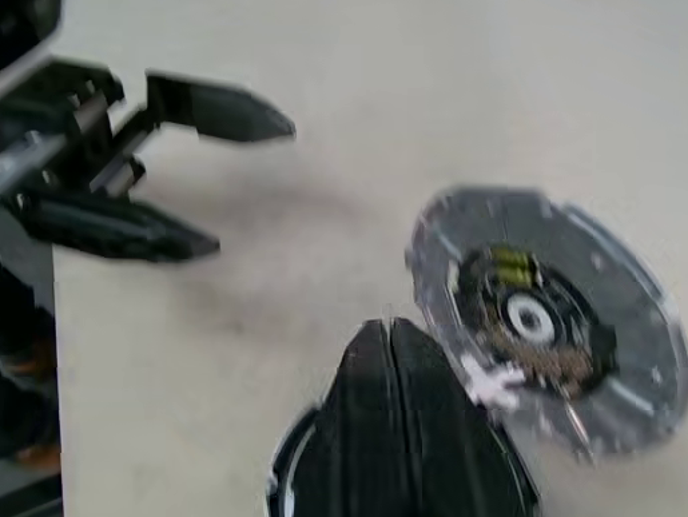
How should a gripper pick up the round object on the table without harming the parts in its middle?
Grip it gently by its outer rim and avoid pressing on the exposed parts in the center.
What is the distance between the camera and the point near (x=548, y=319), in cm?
14.4 cm.
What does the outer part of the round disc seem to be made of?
It seems to be made of clear or smoky plastic.
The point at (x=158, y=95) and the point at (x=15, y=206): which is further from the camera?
The point at (x=158, y=95).
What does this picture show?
Two dark grippers, one at the upper left and one at the bottom, are over a pale tabletop where a round, greyish see-through disc with mechanical-looking parts in its center lies.
